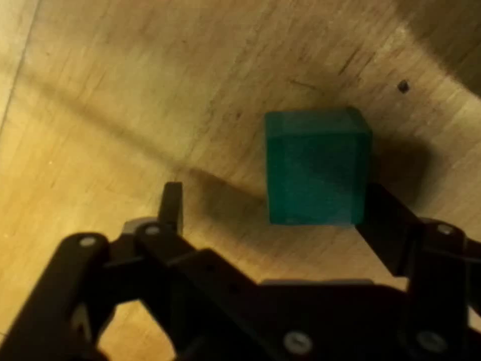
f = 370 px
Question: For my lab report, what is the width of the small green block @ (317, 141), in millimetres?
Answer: 41

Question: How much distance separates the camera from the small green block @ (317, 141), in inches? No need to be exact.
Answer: 6

